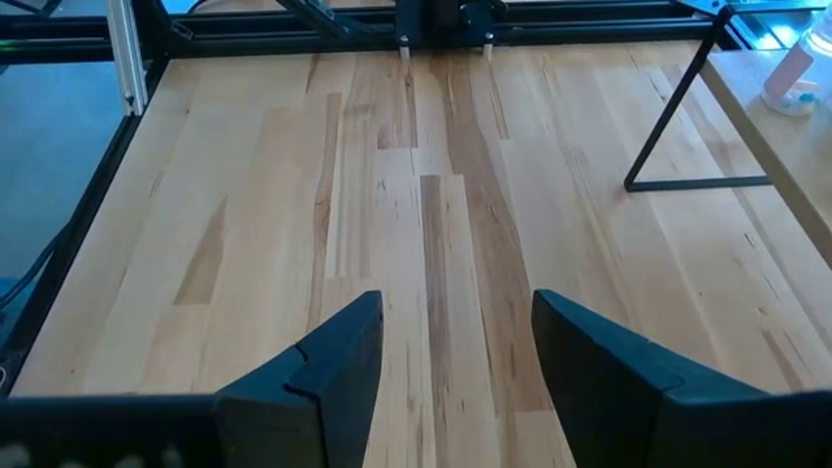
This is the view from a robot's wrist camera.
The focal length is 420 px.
lateral correction for the small bottle: Right: 215 mm
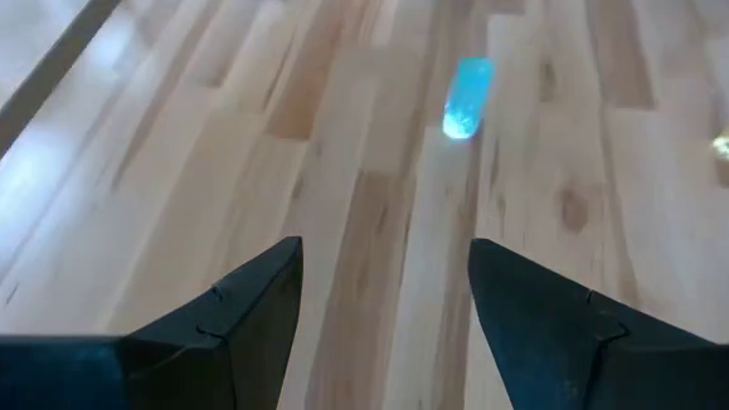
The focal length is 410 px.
lateral correction for the blue bottle at 470,88: Right: 65 mm
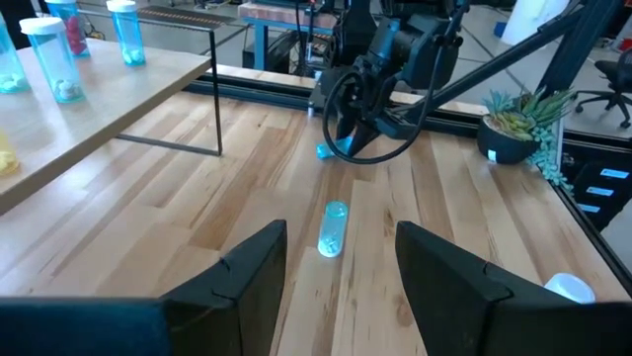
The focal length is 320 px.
lateral correction for the white cap at 40,25: Left: 220 mm
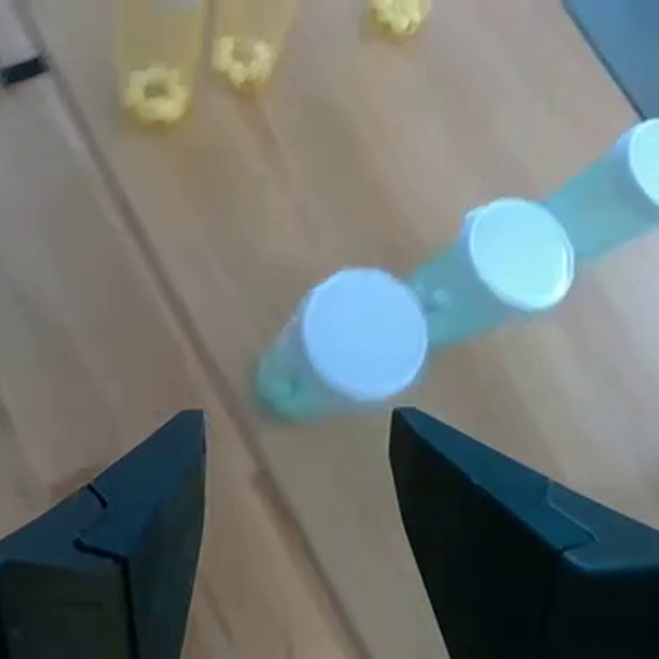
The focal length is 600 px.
lateral correction for the small bottle at 176,35: Left: 32 mm
